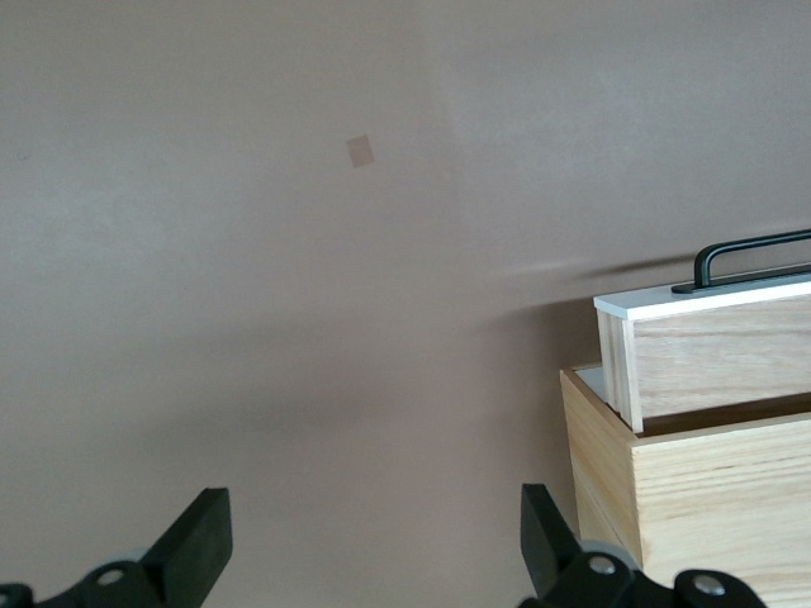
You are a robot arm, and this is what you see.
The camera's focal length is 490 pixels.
Question: How far apart sideways are the gripper tips and the box seen at (x=707, y=490), and in what direction, in cm?
Answer: right 23.5

Question: What lateral offset do the fingertips have to make up to be aligned with the handle, in cm?
Answer: right 24.8

Question: gripper cam: up or down to line up with the handle?
Answer: up

Question: Along the tool's pointing axis, how far past the tip is the handle, in cm? Leave out the unit.
Answer: 23.8

